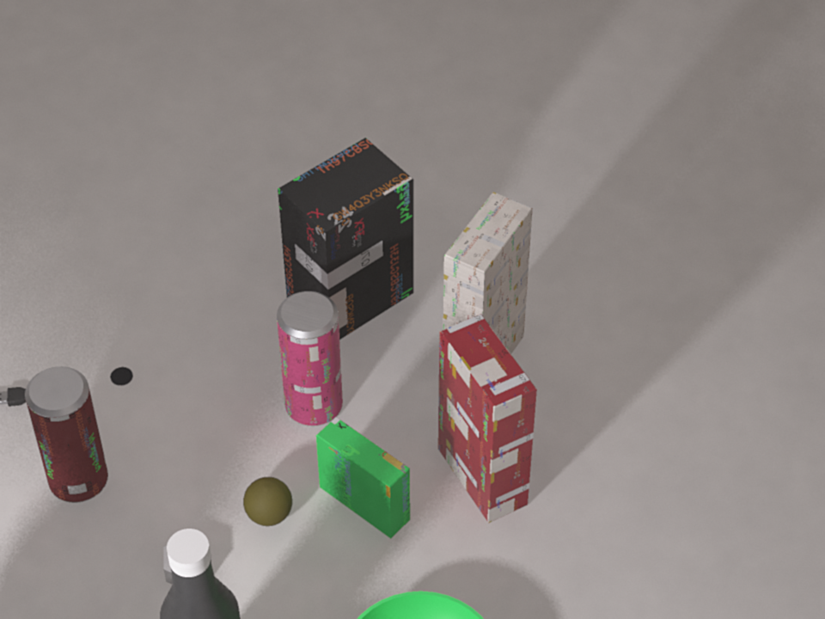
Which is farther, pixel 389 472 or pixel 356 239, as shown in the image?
pixel 356 239

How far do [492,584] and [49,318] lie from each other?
507 millimetres

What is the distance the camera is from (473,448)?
5.185 feet

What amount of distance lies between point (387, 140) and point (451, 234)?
0.146 m

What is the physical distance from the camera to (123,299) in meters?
1.786

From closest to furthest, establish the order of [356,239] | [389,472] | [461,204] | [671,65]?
[389,472], [356,239], [461,204], [671,65]

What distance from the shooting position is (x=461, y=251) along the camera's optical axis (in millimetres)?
1586

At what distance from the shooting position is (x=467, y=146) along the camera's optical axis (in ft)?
6.290

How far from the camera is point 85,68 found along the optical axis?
199.4 cm

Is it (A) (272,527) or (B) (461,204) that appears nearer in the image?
(A) (272,527)

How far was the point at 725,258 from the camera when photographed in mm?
1818

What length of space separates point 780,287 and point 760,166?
0.533 feet

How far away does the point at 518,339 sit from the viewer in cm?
174.3

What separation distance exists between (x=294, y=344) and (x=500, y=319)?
0.637 feet

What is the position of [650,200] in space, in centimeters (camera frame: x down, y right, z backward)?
(-10.9, 23.8, -186.8)

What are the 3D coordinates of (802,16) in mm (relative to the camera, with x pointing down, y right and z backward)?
(-321, 428, -2044)

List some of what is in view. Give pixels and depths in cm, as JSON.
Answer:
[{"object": "coin", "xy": [121, 376], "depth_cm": 172.4}, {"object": "can", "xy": [310, 358], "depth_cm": 160.8}]

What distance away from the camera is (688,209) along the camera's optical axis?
186.0 cm
